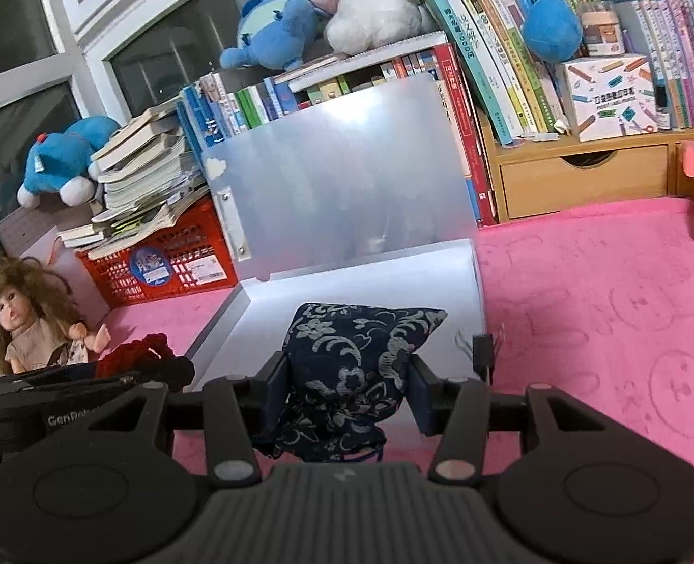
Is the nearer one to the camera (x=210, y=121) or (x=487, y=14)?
(x=487, y=14)

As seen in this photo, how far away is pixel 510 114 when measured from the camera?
42.8 cm

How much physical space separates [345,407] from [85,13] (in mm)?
959

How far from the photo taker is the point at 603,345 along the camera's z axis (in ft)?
0.822

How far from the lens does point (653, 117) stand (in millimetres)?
314

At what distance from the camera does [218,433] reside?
0.068 meters

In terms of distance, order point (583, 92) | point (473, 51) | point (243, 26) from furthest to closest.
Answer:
1. point (243, 26)
2. point (473, 51)
3. point (583, 92)

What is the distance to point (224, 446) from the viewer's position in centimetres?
6.4

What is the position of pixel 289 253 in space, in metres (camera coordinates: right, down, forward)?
(-0.075, -0.037, 0.490)

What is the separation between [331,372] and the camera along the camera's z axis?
4.94 inches

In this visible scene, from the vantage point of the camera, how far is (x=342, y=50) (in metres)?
0.423

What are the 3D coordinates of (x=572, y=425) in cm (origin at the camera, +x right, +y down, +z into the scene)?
(5.1, 3.3, 7.1)

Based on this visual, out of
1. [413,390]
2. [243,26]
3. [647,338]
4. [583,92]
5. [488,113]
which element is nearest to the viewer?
[413,390]

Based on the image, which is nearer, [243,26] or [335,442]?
[335,442]

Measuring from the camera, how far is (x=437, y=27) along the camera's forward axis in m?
0.394

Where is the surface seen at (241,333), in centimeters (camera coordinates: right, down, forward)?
(-12.6, 6.2, 44.1)

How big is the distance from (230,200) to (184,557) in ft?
1.593

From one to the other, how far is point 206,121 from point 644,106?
22.27 inches

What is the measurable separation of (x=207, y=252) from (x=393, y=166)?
0.306 m

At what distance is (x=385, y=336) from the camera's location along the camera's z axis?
136 millimetres

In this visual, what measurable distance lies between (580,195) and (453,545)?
0.466m

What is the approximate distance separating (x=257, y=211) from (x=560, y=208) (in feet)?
1.276
